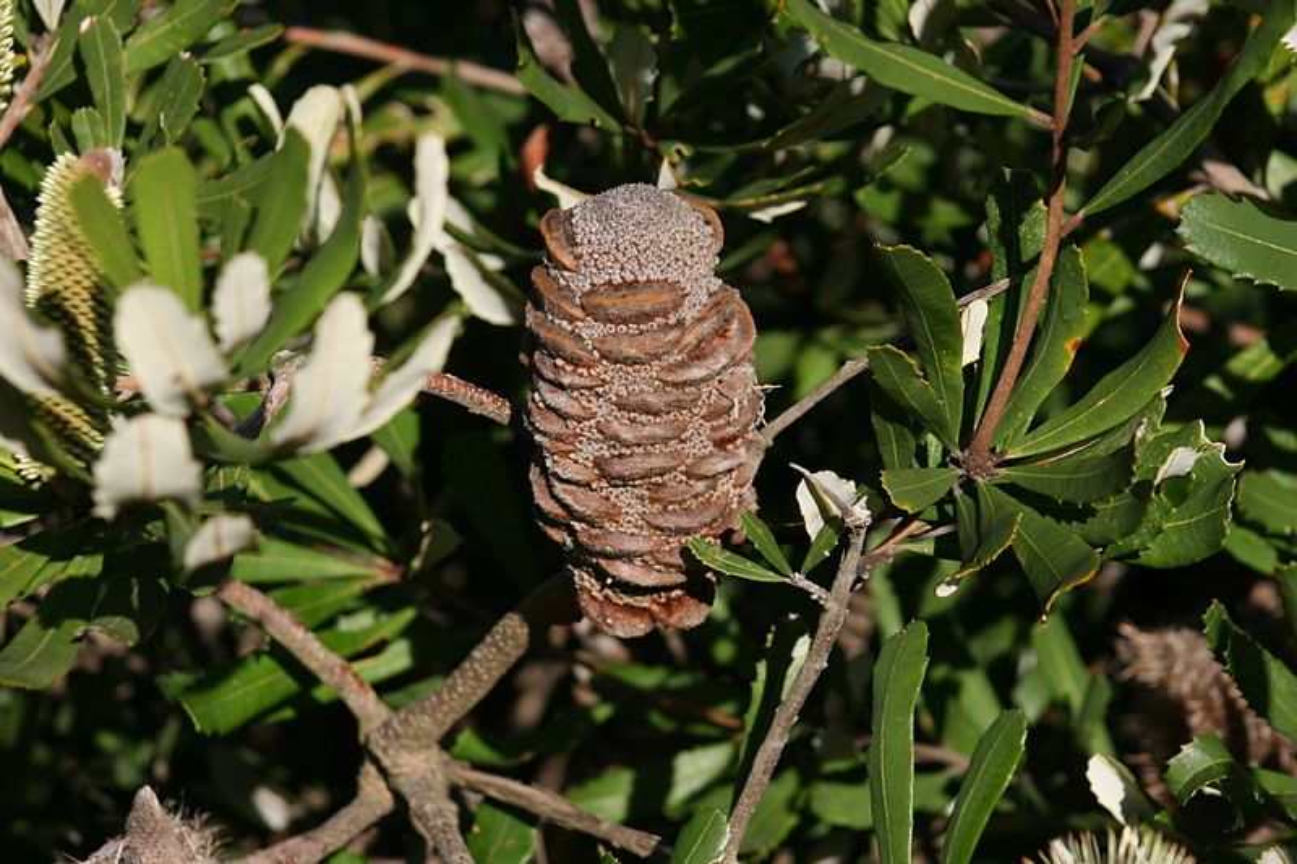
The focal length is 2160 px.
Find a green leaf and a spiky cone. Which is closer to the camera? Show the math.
Green leaf: at (312, 279), depth ≈ 48.8 cm
Spiky cone: at (639, 402), depth ≈ 55.3 cm
Depths: 48.8 < 55.3
Closer: green leaf
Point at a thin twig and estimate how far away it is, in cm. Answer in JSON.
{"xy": [795, 688], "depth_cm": 56.8}
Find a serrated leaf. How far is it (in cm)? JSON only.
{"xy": [1112, 393], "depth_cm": 56.7}
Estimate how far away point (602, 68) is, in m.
0.68
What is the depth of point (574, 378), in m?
0.56
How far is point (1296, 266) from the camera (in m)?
0.59
